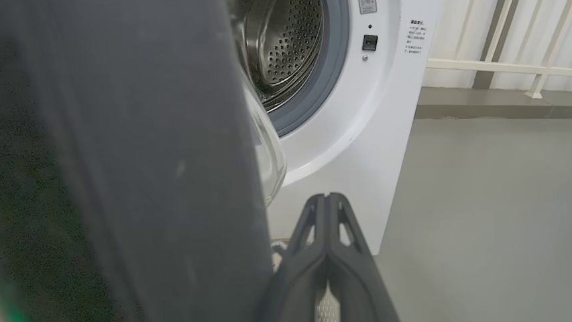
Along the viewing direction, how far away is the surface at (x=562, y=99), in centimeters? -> 135.7 centimeters
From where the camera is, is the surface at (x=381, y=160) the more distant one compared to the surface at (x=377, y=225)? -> No
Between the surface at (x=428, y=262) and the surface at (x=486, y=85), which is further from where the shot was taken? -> The surface at (x=486, y=85)
